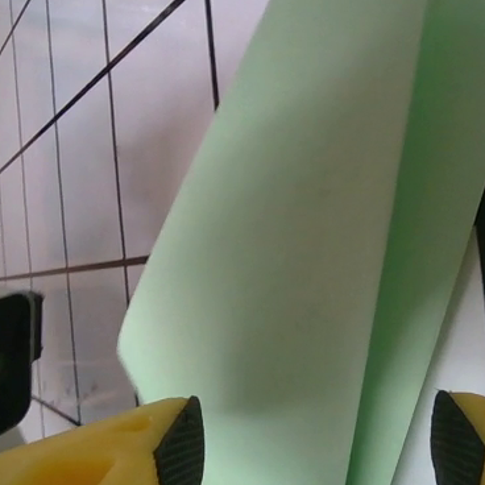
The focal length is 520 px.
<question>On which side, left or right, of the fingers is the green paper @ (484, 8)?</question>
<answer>Right</answer>
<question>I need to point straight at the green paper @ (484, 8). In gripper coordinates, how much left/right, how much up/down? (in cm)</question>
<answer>Right by 3.4 centimetres and up by 6.6 centimetres</answer>
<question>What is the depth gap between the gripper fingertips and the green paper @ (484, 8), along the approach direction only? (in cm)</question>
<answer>Around 4.8 centimetres</answer>
